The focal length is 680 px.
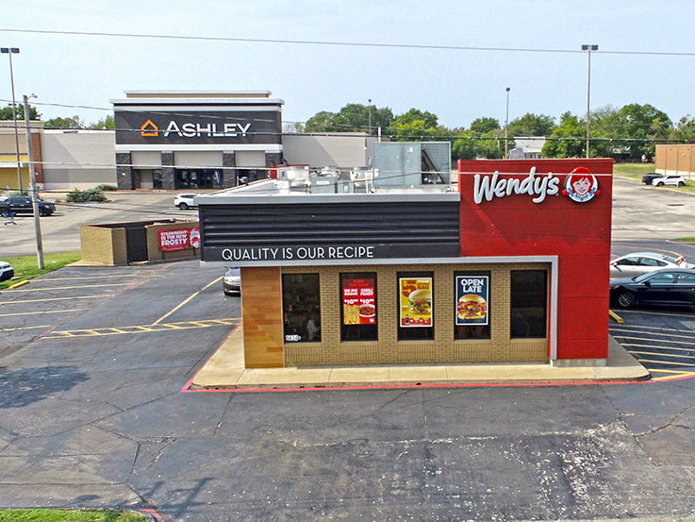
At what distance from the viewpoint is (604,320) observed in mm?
16961

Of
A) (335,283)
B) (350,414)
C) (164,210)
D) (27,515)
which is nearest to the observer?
(27,515)

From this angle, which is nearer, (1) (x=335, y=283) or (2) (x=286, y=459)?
(2) (x=286, y=459)

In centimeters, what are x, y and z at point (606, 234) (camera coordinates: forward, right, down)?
(1673, 663, -67)

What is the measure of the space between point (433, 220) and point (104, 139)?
66911 millimetres

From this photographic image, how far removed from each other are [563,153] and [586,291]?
144 ft

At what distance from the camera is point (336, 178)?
65.2ft

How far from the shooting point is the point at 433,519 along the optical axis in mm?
10702

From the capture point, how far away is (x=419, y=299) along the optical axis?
17688 mm

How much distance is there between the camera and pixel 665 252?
119 ft

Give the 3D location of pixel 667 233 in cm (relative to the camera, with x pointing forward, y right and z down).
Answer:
(4496, 2218, -188)

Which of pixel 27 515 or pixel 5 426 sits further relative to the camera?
pixel 5 426

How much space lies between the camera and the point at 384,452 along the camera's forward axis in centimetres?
1311

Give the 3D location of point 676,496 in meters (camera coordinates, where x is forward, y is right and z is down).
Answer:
(10.90, 5.51, 3.96)

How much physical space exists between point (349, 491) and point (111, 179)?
244 ft

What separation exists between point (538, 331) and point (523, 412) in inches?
135

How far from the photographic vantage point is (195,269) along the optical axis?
35.3 metres

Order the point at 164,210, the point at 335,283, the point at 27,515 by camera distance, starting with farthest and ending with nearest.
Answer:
the point at 164,210
the point at 335,283
the point at 27,515

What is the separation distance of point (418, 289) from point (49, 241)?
36.4 meters

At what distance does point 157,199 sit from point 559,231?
56.3 meters

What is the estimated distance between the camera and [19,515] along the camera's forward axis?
443 inches

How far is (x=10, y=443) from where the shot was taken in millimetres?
14609
